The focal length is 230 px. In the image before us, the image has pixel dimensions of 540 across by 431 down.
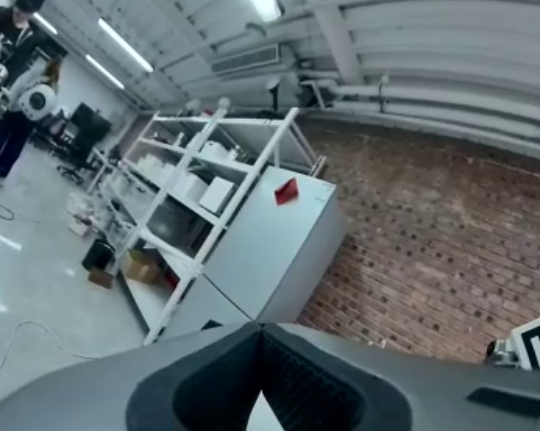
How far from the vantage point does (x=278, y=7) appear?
1398 millimetres

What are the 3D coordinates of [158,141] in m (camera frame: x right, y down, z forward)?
(-1.563, -1.042, 3.018)

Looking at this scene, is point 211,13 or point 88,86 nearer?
point 211,13

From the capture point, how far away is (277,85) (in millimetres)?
2141

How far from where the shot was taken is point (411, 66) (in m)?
1.670

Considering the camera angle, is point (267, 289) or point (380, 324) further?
point (380, 324)

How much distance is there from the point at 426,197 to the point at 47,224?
344.4 centimetres

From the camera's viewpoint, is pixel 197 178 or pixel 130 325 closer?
pixel 130 325

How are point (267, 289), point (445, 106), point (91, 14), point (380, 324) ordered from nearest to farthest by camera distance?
point (267, 289), point (380, 324), point (445, 106), point (91, 14)

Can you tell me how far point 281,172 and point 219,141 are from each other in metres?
1.371

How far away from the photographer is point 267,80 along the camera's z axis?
7.905 ft

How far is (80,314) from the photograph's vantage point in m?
1.221

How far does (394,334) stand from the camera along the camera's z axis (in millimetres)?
1305

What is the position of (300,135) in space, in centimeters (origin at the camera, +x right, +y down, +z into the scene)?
(24.8, -64.6, 183.0)

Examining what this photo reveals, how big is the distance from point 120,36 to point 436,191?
454.4 centimetres

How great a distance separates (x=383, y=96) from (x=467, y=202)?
3.392ft

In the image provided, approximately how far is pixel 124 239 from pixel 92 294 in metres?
0.665

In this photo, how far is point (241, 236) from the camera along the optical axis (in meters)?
1.425

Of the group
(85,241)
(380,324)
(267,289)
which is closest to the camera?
(267,289)

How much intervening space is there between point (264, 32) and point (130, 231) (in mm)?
2198

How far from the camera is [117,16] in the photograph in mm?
2765

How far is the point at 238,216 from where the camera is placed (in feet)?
4.952

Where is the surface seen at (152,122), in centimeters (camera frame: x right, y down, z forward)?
(-189.0, -149.8, 338.2)
